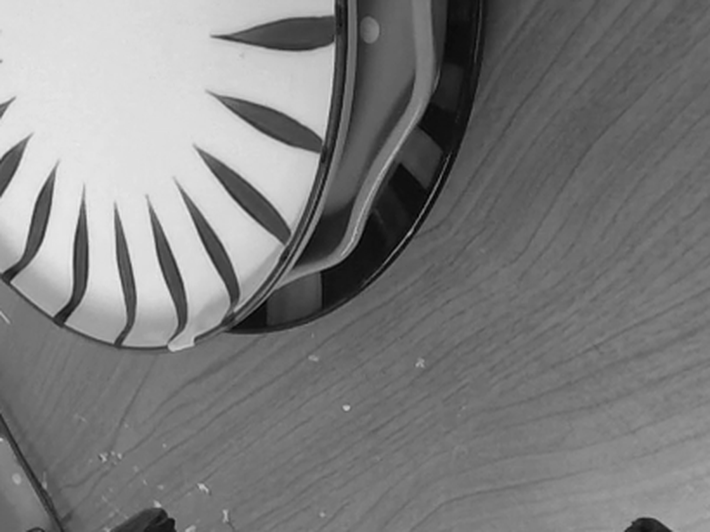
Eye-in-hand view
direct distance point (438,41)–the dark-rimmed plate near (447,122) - 0.02 m
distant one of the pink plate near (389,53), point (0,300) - point (0,300)
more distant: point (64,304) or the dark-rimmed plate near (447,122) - point (64,304)
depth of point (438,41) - 0.16 m
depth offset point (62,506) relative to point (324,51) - 0.25 m
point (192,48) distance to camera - 0.20 m
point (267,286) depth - 0.19 m
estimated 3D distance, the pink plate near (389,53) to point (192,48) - 0.06 m
